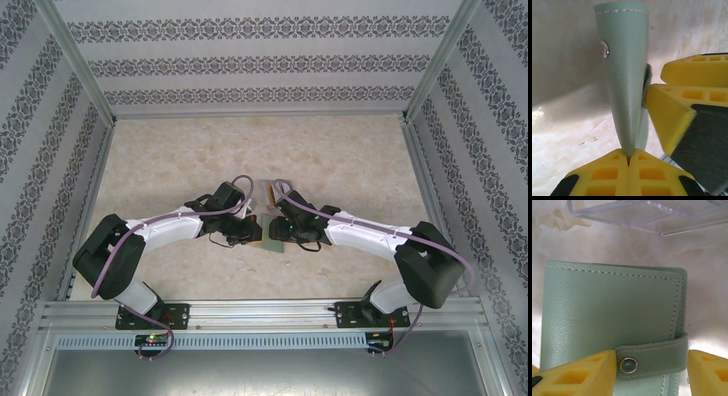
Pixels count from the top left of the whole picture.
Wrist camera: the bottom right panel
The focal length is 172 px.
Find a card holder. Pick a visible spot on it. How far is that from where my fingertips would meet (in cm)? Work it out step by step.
Where the fingertips would meet: at (652, 358), depth ≈ 9.3 cm
Card holder: at (611, 309), depth ≈ 9.5 cm
Ahead = object depth - fingertip depth = 9.5 - 9.3 = 0.2 cm
Right of the fingertips ≈ -2.2 cm
Down from the fingertips ≈ -2.7 cm
Straight-line distance = √(ahead² + right² + down²) = √(0.2² + (-2.2)² + (-2.7)²) = 3.5 cm
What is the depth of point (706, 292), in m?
0.121
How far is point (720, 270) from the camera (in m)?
0.116
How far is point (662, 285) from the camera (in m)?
0.095
